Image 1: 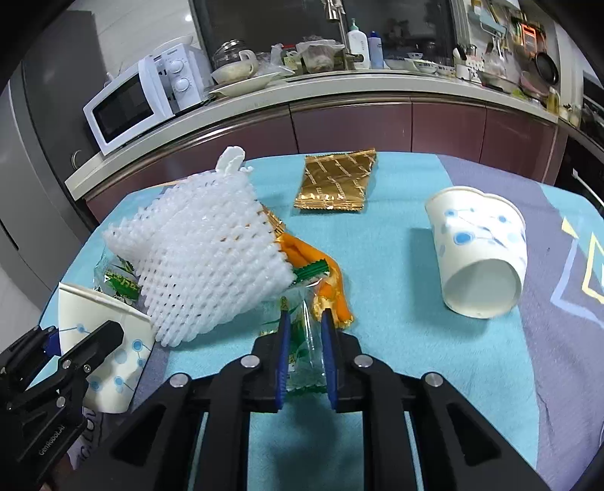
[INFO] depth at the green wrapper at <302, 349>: 111 millimetres
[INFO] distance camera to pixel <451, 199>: 133 millimetres
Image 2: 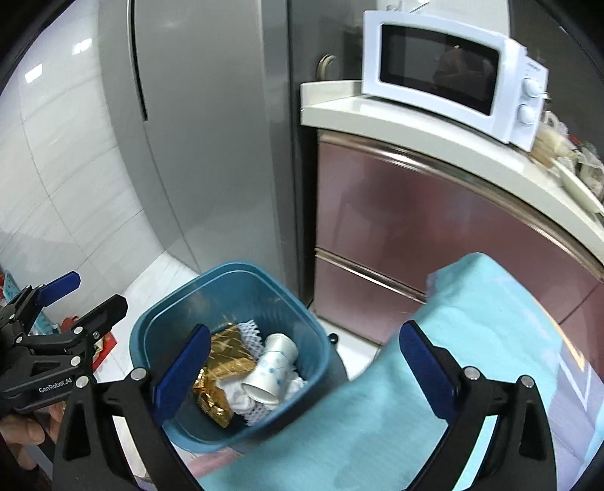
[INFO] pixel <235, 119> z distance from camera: 368 millimetres
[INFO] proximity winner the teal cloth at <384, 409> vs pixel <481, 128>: the teal cloth at <384, 409>
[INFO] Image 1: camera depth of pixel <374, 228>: 184 millimetres
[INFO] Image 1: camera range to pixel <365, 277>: 156 millimetres
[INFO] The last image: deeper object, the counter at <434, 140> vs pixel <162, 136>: pixel <162, 136>
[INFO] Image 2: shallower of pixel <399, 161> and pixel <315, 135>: pixel <399, 161>
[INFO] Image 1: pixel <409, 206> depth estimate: 193 millimetres
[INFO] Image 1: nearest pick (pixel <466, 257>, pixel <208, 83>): pixel <466, 257>
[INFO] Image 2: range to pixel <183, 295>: 285 millimetres
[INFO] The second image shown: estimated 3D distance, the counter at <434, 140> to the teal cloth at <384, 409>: 373 millimetres
